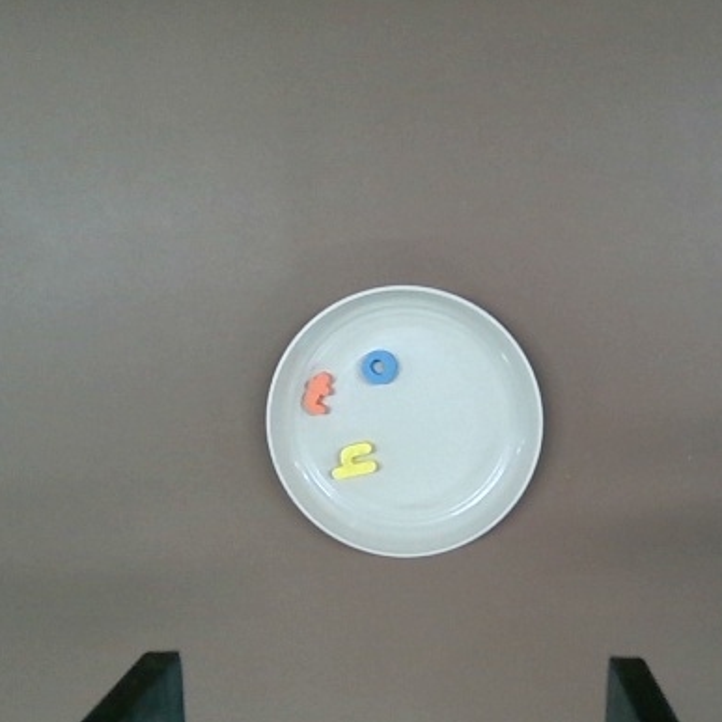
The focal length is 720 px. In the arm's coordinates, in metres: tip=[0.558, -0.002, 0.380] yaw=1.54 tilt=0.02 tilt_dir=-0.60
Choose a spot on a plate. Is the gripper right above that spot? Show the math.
Plate: at (403, 407)
Going straight down, the gripper lands at: (433, 424)
Gap right in the picture ~ -0.021 m
Gap up in the picture ~ 0.013 m
Picture right, in the arm's axes = (cos(yaw), sin(yaw)) = (cos(1.54), sin(1.54)) = (0.031, 1.000)
Picture up, in the arm's axes = (-sin(yaw), cos(yaw)) = (-1.000, 0.031)
Move = gap right * picture right + gap up * picture up = -0.021 * (0.031, 1.000) + 0.013 * (-1.000, 0.031) = (-0.014, -0.021) m
New position = tip + move = (0.558, -0.002) + (-0.014, -0.021) = (0.544, -0.023) m
Length of the move = sqrt((-0.014)**2 + (-0.021)**2) = 0.025 m
Lined up (within 0.02 m)? 0.025 >= 0.02, so no
